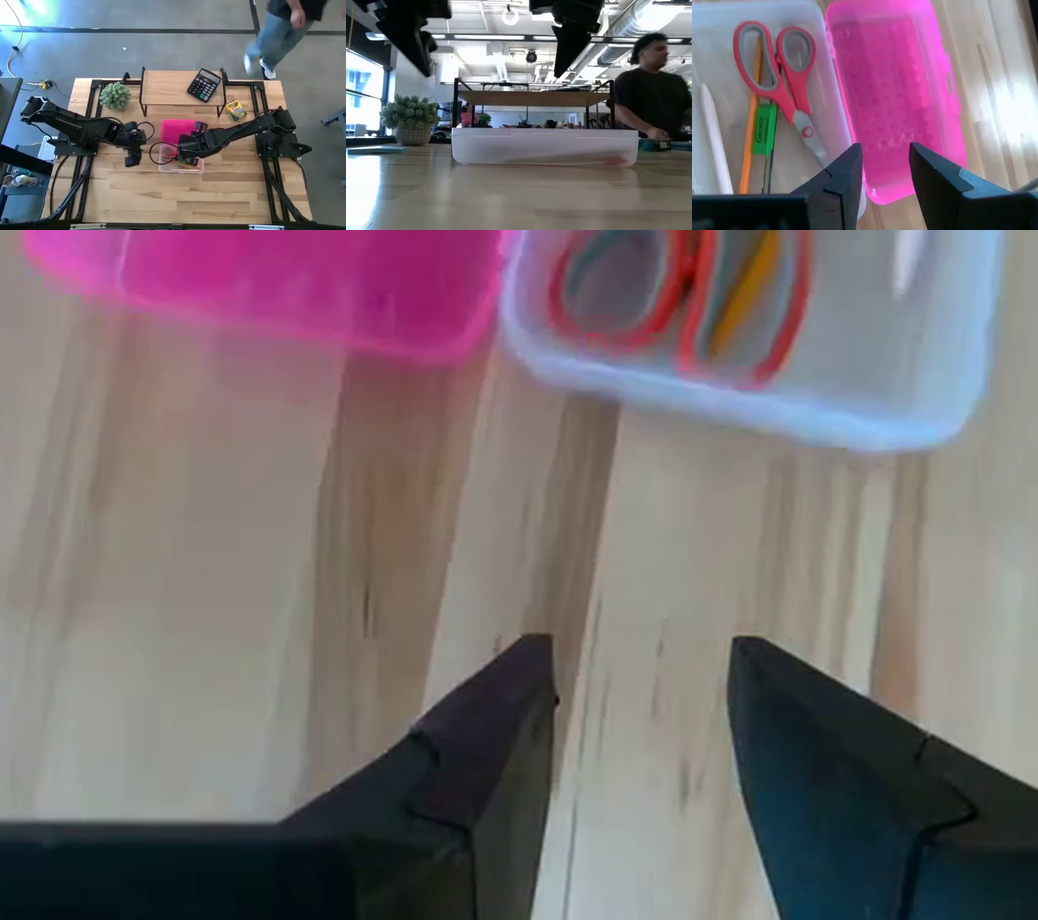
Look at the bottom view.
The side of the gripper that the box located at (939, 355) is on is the right.
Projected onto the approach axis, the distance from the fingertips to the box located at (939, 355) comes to 13.6 cm.
